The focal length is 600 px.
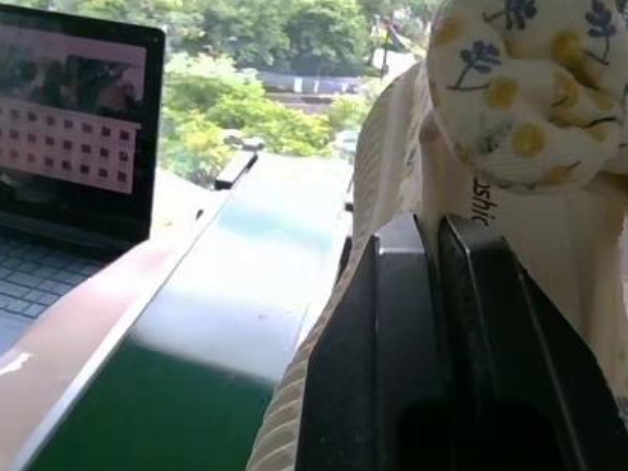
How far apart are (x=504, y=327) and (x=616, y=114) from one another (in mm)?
45

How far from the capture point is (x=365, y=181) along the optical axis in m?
0.146

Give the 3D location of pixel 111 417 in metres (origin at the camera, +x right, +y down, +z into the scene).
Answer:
(-0.074, 0.067, 0.234)

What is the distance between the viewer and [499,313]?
66mm

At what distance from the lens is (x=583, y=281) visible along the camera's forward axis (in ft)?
0.341

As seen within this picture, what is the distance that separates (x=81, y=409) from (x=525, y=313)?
211mm

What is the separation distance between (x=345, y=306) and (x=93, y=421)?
0.622 feet

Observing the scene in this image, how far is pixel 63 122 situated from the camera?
57.8 centimetres

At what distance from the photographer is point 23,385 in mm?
313

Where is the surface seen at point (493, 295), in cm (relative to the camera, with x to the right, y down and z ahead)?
(2.1, 0.7, 6.8)

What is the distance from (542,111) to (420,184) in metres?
0.026

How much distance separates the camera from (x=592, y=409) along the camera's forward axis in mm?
60

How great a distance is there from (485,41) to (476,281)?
0.036m

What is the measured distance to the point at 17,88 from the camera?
58.9 centimetres

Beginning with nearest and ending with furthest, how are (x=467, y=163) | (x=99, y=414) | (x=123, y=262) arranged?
(x=467, y=163) → (x=99, y=414) → (x=123, y=262)

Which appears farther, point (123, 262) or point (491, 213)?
point (123, 262)

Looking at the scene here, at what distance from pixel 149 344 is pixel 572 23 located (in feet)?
0.747

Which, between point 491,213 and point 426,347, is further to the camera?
point 491,213

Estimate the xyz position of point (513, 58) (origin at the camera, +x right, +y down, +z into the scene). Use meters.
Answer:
(0.029, -0.026, 0.083)

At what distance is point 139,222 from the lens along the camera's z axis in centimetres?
58.6

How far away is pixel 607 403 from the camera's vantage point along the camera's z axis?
0.060m

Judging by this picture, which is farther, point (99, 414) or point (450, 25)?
point (99, 414)

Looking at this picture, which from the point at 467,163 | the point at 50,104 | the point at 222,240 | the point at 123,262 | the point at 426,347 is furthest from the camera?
the point at 50,104
